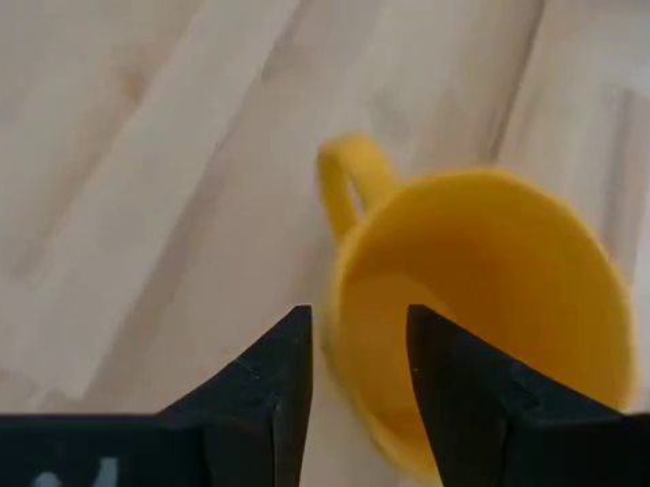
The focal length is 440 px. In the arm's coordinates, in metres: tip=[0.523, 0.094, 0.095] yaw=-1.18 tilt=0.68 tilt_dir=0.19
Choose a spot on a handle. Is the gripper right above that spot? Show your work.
Handle: at (351, 160)
Spot straight below the gripper: (310, 348)
Error right in the image ≈ 0.004 m
Error up in the image ≈ 0.057 m
Image right, in the arm's axes = (cos(yaw), sin(yaw)) = (cos(-1.18), sin(-1.18)) = (0.381, -0.925)
Image up, in the arm's axes = (-sin(yaw), cos(yaw)) = (0.925, 0.381)
Move = error right × image right + error up × image up = 0.004 × (0.381, -0.925) + 0.057 × (0.925, 0.381) = (0.054, 0.018) m
Goal = tip + move = (0.523, 0.094) + (0.054, 0.018) = (0.577, 0.112) m
Distance to move = √(0.054² + 0.018²) = 0.057 m
Lined up (within 0.02 m)? 0.057 ≥ 0.02, so no
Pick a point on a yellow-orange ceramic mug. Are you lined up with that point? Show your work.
Yellow-orange ceramic mug: at (469, 245)
Spot straight below the gripper: (310, 348)
Error right in the image ≈ 0.053 m
Error up in the image ≈ 0.034 m
Image right, in the arm's axes = (cos(yaw), sin(yaw)) = (cos(-1.18), sin(-1.18)) = (0.381, -0.925)
Image up, in the arm's axes = (-sin(yaw), cos(yaw)) = (0.925, 0.381)
Move = error right × image right + error up × image up = 0.053 × (0.381, -0.925) + 0.034 × (0.925, 0.381) = (0.052, -0.036) m
Goal = tip + move = (0.523, 0.094) + (0.052, -0.036) = (0.575, 0.058) m
Distance to move = √(0.052² + (-0.036)²) = 0.063 m
Lined up (within 0.02 m)? 0.063 ≥ 0.02, so no
